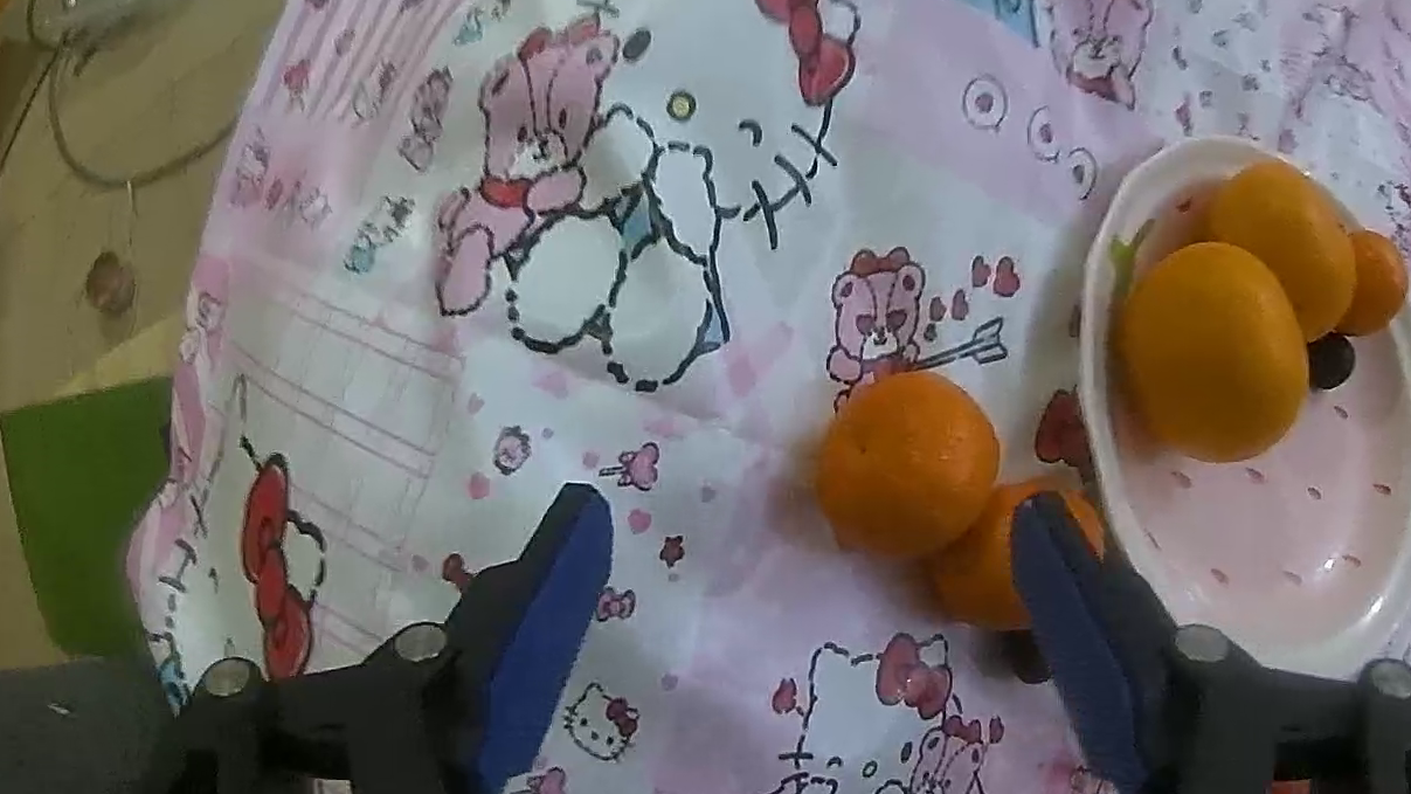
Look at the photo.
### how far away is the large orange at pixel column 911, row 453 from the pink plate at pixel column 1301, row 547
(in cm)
About 18 centimeters.

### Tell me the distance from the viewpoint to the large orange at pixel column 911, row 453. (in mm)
About 153 millimeters.

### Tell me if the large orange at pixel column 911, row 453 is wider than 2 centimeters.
Yep.

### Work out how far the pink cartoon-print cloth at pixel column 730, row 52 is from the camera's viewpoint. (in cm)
About 18 centimeters.

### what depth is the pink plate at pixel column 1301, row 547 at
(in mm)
About 211 millimeters.

